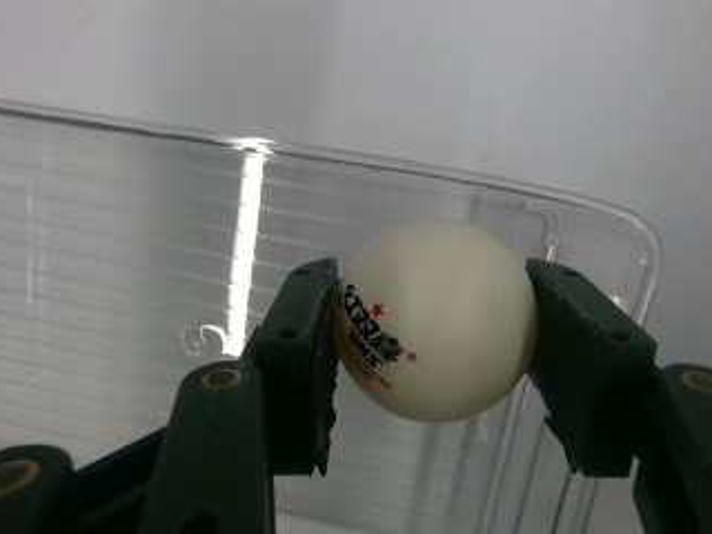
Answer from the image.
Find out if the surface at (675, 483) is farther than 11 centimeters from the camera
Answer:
No
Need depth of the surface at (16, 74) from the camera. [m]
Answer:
0.186 meters
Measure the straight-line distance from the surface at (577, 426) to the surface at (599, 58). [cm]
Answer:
13.2 centimeters
